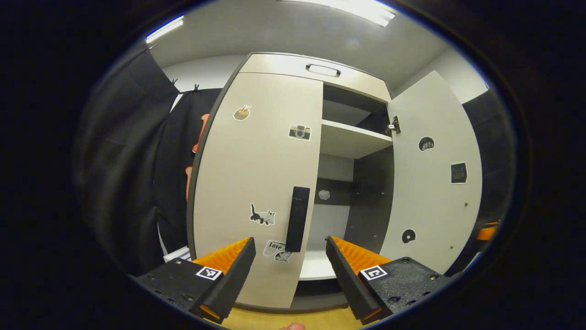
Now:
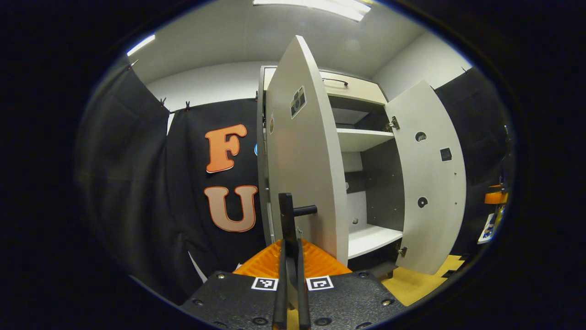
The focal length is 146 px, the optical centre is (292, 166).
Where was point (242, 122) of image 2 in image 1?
hidden
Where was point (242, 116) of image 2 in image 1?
hidden
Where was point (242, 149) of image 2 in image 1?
hidden
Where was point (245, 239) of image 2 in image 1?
hidden
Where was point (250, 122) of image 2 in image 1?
hidden
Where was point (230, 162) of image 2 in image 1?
hidden
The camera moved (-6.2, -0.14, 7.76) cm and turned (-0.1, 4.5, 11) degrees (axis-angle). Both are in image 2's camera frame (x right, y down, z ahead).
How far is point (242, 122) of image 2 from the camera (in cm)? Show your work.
In image 1: hidden, so can't triangulate
Estimated depth: about 30.0 cm
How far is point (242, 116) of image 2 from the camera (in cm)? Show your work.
In image 1: hidden, so can't triangulate
Estimated depth: about 30.1 cm
